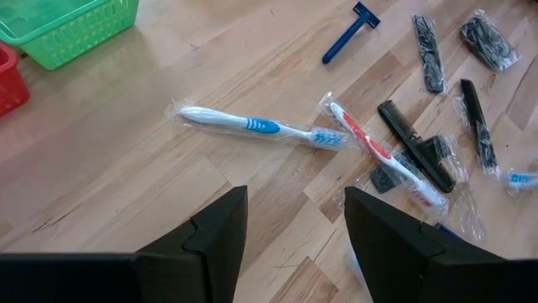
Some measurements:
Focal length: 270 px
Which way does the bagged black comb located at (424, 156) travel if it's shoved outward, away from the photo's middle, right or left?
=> right
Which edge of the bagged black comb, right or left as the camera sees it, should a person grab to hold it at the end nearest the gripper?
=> left
